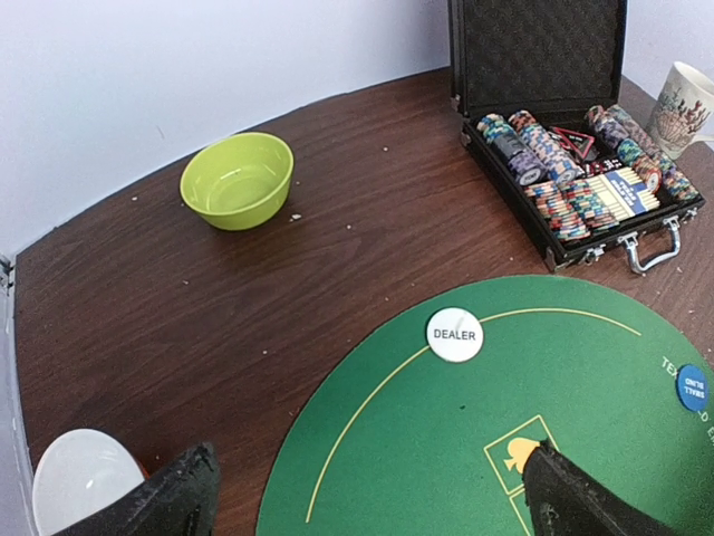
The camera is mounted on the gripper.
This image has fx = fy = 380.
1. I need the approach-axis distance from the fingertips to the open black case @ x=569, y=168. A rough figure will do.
roughly 12 inches
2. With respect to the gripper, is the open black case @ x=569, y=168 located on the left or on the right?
right
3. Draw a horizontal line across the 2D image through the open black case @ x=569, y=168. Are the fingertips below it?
yes
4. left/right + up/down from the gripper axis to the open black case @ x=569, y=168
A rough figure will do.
right 8 inches; up 2 inches
